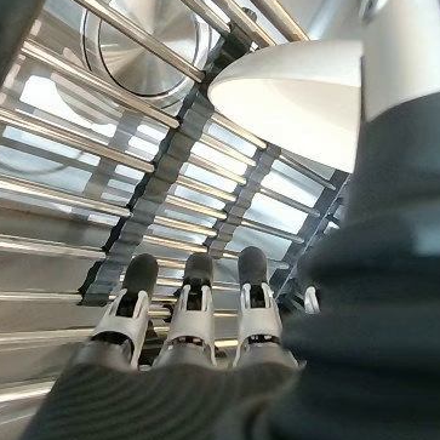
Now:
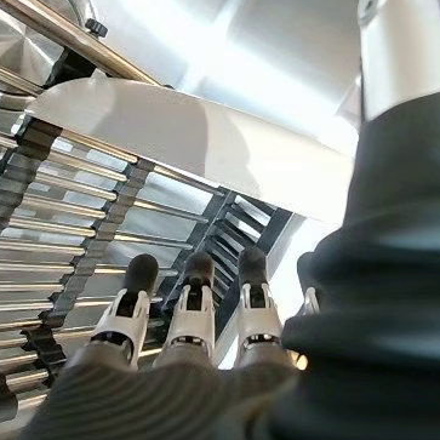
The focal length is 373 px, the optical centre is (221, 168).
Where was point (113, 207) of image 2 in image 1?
[242, 192]
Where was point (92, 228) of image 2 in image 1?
[224, 211]
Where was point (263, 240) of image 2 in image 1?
hidden
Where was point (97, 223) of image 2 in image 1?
[228, 207]
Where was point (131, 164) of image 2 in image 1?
[261, 150]
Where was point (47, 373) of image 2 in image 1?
hidden
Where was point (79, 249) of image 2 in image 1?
[211, 231]
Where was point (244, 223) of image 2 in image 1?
hidden
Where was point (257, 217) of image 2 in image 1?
hidden
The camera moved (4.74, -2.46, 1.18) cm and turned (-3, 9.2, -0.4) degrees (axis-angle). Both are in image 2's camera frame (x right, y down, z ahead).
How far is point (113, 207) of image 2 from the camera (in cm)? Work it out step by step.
Match in image 1: (242, 192)
Lens distortion: small
Without the rotation = (242, 192) rotated by (3, -9.2, 0.4) degrees = (182, 172)
Parallax in x = 182 - 113 = 69 px
Pixels from centre = 182 - 221 = -39 px
Depth = (focal length * move right - pixels from centre * move ahead) / parallax = (373 * 4.74 - (-39) * 1.18) / 69 = (1768.02 - (-46.02)) / 69 = 1814.04 / 69 = 26.3 cm
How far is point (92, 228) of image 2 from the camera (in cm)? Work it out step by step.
Match in image 1: (224, 211)
Lens distortion: small
Without the rotation = (224, 211) rotated by (3, -9.2, 0.4) degrees = (164, 191)
Parallax in x = 164 - 92 = 72 px
Pixels from centre = 164 - 221 = -57 px
Depth = (focal length * move right - pixels from centre * move ahead) / parallax = (373 * 4.74 - (-57) * 1.18) / 72 = (1768.02 - (-67.26)) / 72 = 1835.28 / 72 = 25.5 cm
